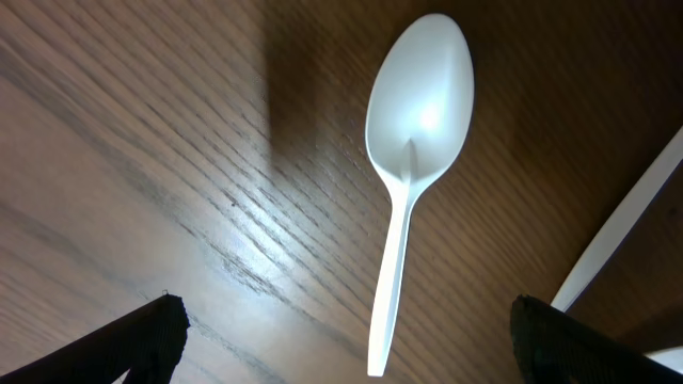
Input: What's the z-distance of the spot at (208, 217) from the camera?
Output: 15.1 cm
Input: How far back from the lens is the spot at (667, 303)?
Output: 16.4 cm
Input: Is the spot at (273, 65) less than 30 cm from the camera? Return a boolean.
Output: true
